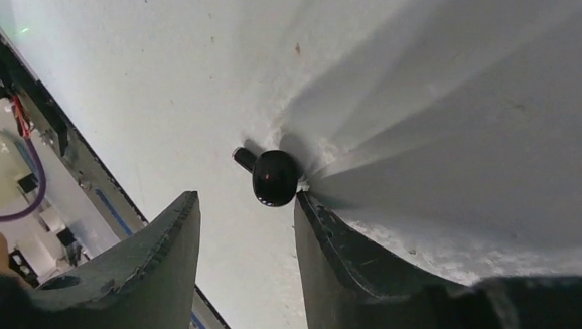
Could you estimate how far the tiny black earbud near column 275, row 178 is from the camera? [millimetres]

roughly 139 mm

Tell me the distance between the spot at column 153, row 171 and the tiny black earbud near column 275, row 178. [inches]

roughly 5.3 in

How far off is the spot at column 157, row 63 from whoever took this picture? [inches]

roughly 6.7 in

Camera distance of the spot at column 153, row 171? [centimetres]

roughly 25.1 cm

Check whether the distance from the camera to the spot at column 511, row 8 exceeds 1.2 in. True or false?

true

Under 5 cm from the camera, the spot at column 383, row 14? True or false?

false

